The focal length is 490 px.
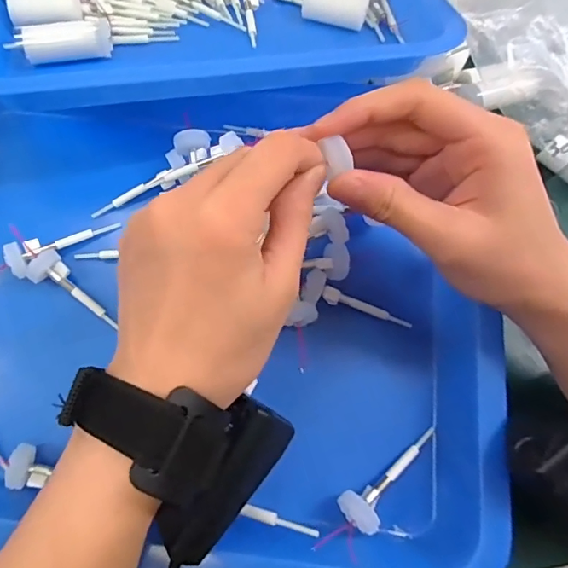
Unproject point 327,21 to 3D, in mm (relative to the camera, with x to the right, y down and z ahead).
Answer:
(27, -173, 313)

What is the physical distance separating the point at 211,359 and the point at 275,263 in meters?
0.043

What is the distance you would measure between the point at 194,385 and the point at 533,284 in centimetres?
14.2

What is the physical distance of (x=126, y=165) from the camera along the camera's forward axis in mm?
305

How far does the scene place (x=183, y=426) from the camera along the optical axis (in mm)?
170

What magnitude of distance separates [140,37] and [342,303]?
0.203 metres

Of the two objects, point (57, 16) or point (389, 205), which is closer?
point (389, 205)

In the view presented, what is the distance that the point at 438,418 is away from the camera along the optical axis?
276mm

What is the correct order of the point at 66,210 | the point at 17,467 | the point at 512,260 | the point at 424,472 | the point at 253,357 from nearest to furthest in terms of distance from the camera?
the point at 253,357
the point at 512,260
the point at 17,467
the point at 424,472
the point at 66,210

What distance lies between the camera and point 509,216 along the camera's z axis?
0.203m

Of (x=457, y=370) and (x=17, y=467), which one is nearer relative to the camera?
(x=17, y=467)

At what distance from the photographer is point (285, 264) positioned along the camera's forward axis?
187 millimetres

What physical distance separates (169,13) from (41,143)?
119 millimetres

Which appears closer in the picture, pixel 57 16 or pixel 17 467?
pixel 17 467

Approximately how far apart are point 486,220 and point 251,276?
0.100 meters

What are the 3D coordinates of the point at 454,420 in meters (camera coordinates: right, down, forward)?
(0.088, 0.070, 0.275)

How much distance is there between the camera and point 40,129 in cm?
29.8

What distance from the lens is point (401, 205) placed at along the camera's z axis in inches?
8.19

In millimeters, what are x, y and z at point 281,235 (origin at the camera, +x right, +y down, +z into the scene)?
(-2, -20, 191)

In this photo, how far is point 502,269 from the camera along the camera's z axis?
208 millimetres

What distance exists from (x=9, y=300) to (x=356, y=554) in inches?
9.42

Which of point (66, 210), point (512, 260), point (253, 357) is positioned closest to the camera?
point (253, 357)

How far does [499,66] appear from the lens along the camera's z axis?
306mm
